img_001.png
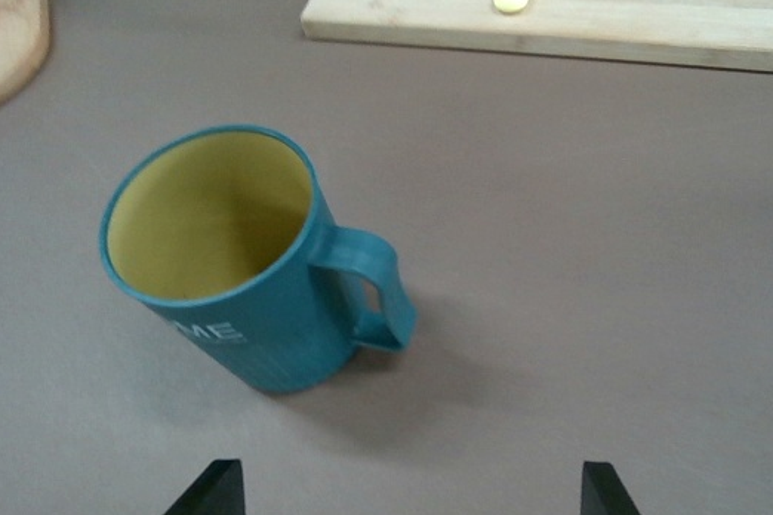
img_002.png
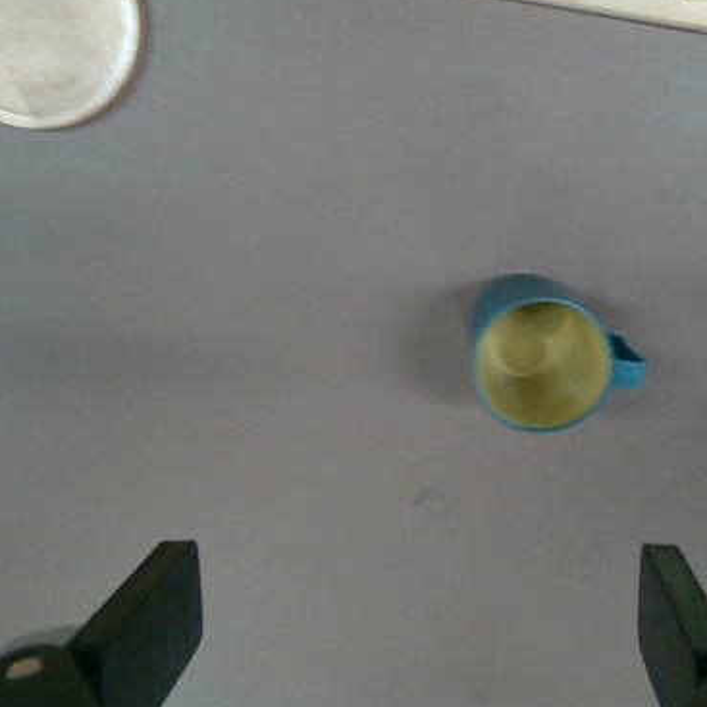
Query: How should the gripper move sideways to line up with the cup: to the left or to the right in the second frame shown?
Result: right
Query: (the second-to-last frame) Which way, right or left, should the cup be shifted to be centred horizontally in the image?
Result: right
